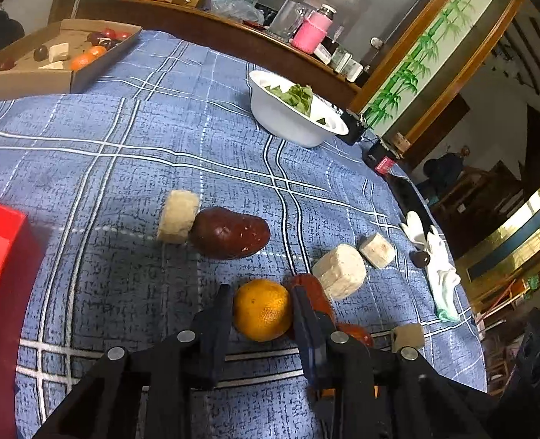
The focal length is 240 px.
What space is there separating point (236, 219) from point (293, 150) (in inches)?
5.91

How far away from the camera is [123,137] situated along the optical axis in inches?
6.25

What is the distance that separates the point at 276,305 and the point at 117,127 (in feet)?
0.62

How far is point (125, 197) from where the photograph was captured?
0.428 ft

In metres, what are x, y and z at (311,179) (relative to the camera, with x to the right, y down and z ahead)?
(0.046, -0.044, 0.259)

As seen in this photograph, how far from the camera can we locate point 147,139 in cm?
17.1

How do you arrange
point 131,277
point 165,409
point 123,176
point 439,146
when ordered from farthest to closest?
1. point 439,146
2. point 123,176
3. point 131,277
4. point 165,409

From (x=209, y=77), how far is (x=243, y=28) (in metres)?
0.39

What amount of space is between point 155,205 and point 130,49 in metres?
0.35

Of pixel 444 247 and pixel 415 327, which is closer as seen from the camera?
pixel 415 327

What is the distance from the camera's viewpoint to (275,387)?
0.10 m

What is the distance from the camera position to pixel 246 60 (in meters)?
0.59

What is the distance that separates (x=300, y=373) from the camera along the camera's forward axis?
0.12m

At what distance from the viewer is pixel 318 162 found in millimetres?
274

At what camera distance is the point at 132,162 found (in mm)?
149

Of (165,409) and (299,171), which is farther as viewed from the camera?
(299,171)

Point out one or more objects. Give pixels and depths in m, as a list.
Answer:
- pale crumbly cylinder [178,216]: 0.117 m
- larger dark date [230,232]: 0.129 m

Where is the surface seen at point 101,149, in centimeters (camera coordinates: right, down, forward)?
(-12.8, -5.6, 14.1)
